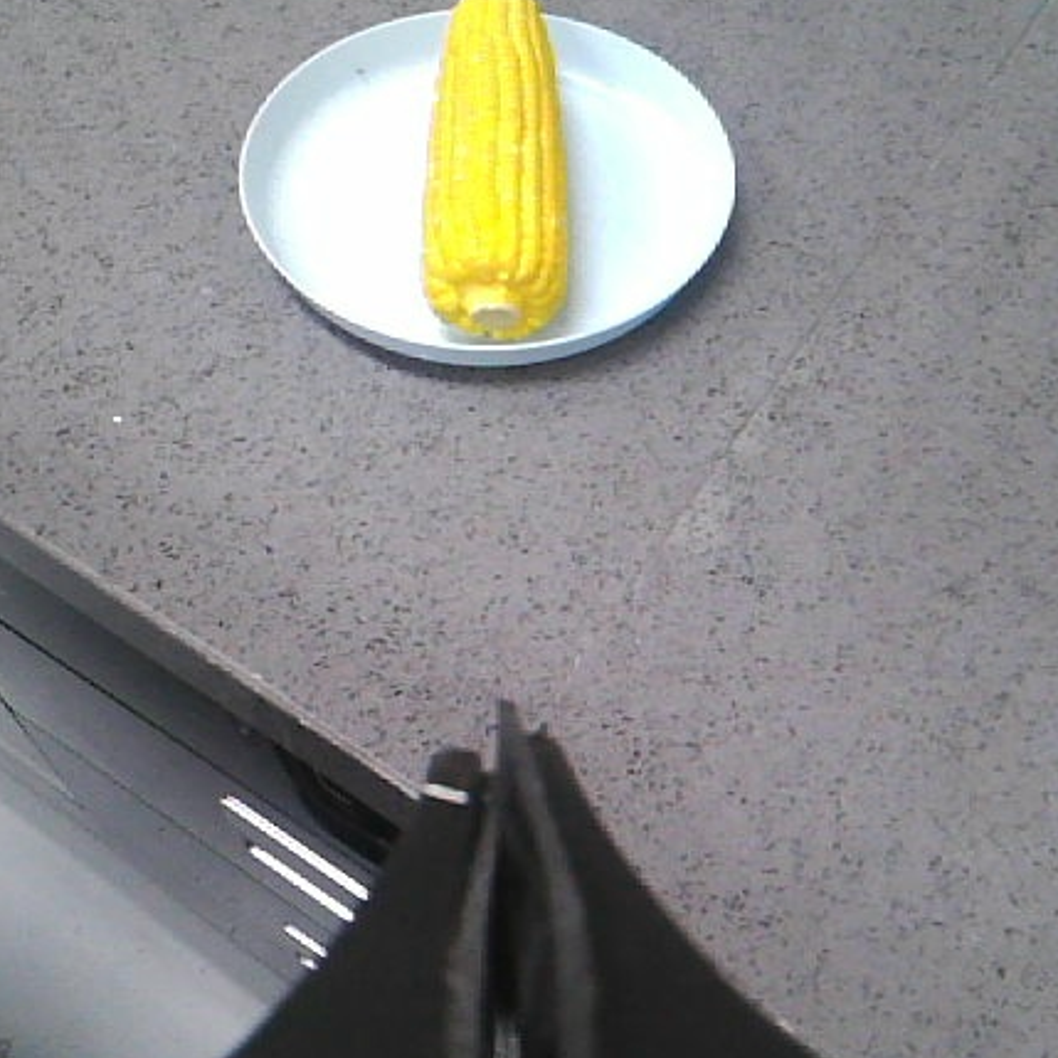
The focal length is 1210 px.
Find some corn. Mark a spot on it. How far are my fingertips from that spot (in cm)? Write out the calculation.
Where the fingertips would meet: at (511, 839), depth ~ 11.7 cm
Corn: at (496, 233), depth ~ 39.8 cm
Forward = object depth - fingertip depth = 39.8 - 11.7 = 28.1 cm
Right of the fingertips ~ 0.2 cm
Down from the fingertips ~ -12.2 cm
Total distance = sqrt(forward**2 + right**2 + down**2) = sqrt(28.1**2 + 0.2**2 + (-12.2)**2) = 30.6 cm
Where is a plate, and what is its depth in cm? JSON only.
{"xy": [336, 139], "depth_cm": 48.3}
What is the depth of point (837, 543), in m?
0.39
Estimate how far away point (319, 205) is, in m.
0.46
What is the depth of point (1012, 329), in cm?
43.7
